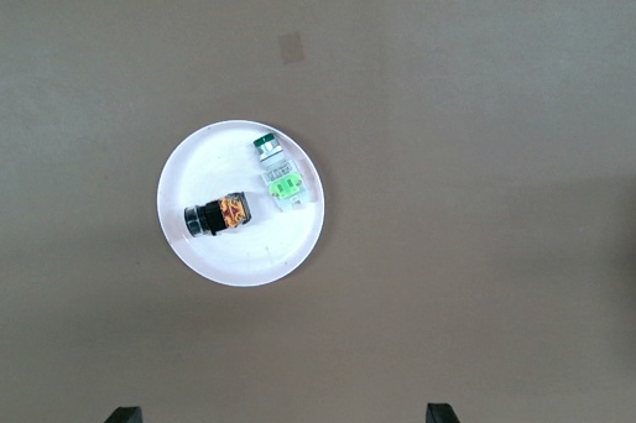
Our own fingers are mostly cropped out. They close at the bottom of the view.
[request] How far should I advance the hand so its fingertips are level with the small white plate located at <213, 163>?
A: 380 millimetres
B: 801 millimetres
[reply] A: 380 millimetres
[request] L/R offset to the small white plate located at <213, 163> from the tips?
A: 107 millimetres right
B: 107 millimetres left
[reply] B: 107 millimetres left
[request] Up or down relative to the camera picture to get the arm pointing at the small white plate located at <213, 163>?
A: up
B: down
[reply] A: up
